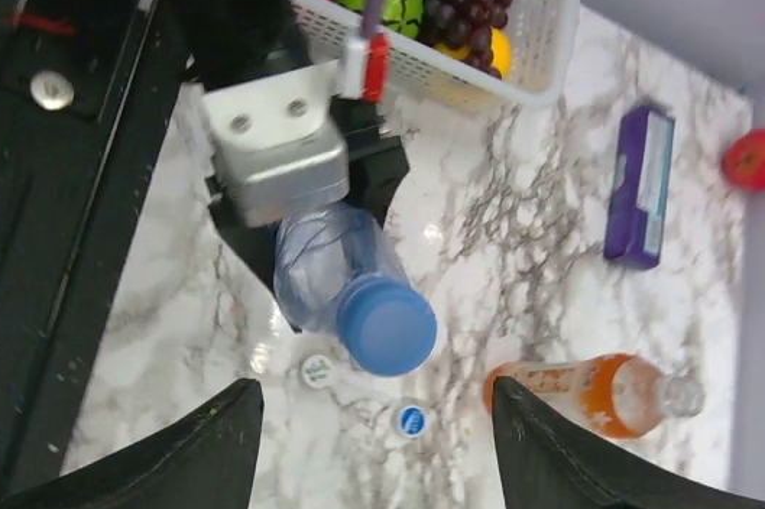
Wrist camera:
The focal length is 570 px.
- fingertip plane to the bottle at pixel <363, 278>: 6.1 cm
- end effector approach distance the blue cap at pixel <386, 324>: 4.3 cm
